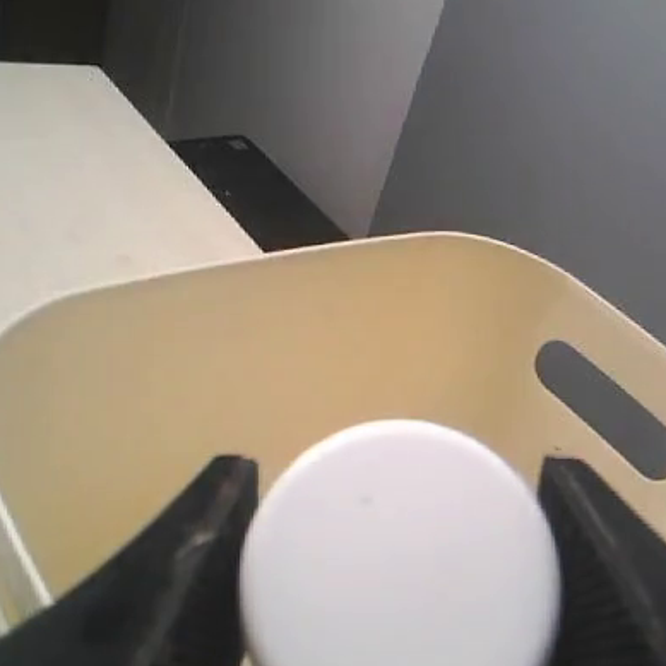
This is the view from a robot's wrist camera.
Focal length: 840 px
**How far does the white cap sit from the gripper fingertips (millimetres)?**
Approximately 35 millimeters.

